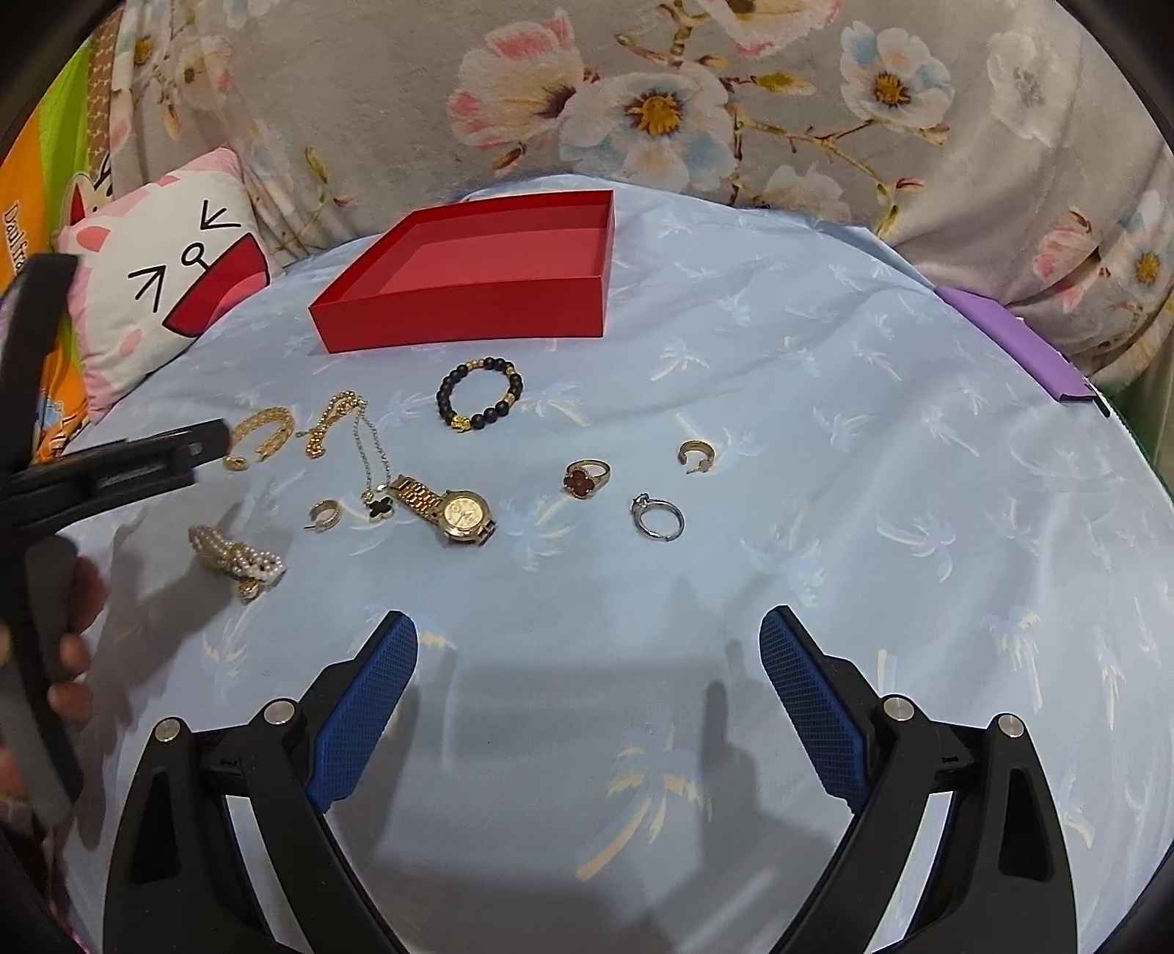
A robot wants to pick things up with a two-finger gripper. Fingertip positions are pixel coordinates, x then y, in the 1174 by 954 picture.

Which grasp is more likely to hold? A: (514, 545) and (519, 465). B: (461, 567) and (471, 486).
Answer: B

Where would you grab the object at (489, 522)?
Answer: [[419, 541], [514, 506]]

